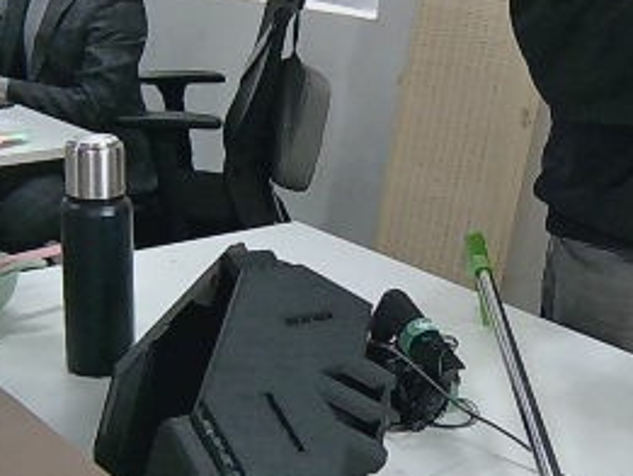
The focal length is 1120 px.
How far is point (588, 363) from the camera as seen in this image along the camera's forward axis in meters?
1.248

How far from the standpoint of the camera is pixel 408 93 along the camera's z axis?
9.201 feet

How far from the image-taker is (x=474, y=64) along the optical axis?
8.786 feet

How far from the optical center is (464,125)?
2.702 metres

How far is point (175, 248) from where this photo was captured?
1.577 metres

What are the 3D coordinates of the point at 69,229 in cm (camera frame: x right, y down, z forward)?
(-24.5, -0.8, 114.6)

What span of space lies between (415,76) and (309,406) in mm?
2036

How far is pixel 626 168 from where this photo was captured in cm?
126.2

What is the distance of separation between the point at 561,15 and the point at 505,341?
0.359 metres

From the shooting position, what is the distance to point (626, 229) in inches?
50.58

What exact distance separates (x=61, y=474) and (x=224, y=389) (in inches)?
4.86

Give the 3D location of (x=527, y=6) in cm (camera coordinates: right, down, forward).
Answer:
(23.3, -25.5, 123.0)

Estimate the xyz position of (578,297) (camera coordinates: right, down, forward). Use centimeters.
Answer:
(32.8, 7.4, 138.2)

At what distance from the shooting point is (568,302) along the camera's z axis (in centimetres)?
140.4

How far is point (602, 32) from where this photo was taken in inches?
45.99

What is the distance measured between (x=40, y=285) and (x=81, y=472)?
26.81 inches
